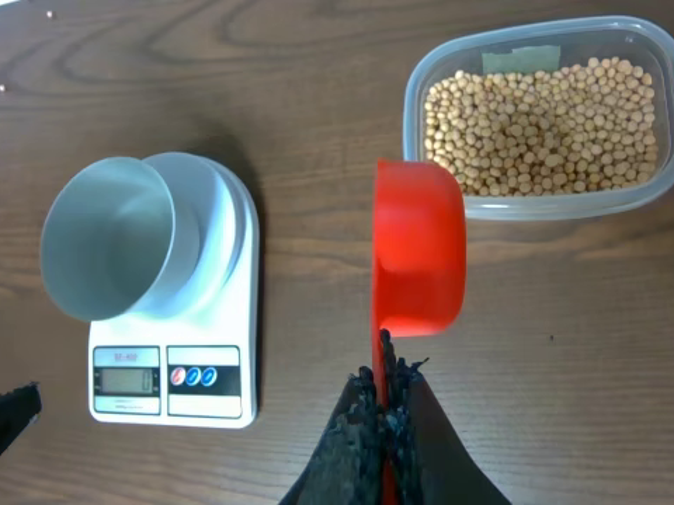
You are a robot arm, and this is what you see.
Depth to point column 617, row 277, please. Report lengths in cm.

About 28.9 cm

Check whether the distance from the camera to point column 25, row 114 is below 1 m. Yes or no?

Yes

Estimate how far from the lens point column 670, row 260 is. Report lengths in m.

About 0.280 m

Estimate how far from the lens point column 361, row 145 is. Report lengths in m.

About 0.373 m

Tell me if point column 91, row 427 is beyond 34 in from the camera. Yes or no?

No

